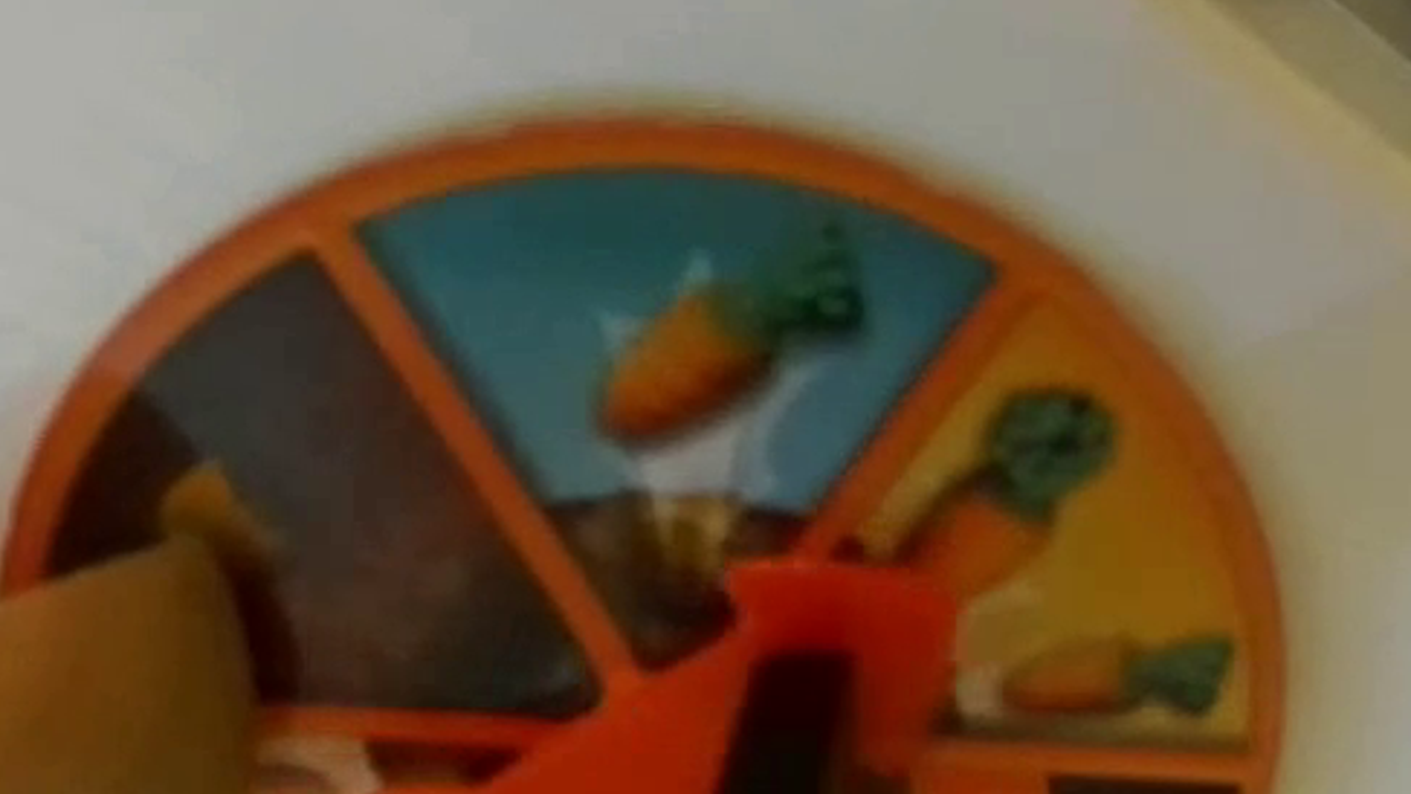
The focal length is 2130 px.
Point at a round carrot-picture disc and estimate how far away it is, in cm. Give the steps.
Position in the image: (598, 357)
Endpoints: (18, 501), (1275, 627)
Size in the image = √((1275 − 18)² + (627 − 501)²) = 1263 px
True size ≈ 9.3 cm
Depth = focal length × true size / size in the image = 2130 × 9.3 / 1263 = 15.7 cm
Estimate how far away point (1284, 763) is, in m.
0.175
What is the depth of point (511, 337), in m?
0.150
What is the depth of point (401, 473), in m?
0.154
